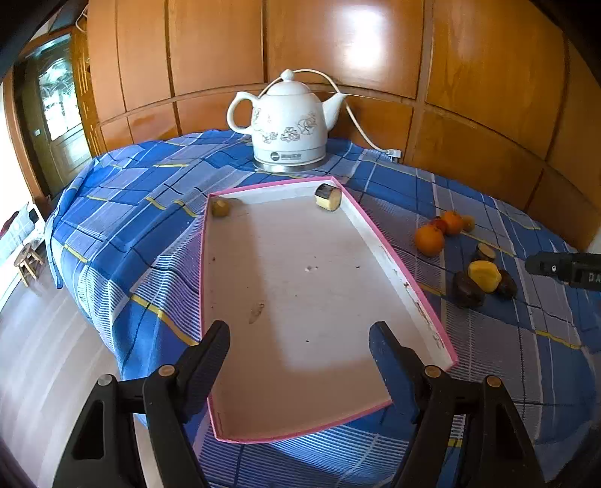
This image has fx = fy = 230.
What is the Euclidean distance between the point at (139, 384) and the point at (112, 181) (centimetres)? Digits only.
69

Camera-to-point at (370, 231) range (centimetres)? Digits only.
26

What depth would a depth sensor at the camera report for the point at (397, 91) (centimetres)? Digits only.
38

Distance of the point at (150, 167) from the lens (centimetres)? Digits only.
49

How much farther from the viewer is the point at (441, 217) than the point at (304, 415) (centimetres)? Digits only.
15

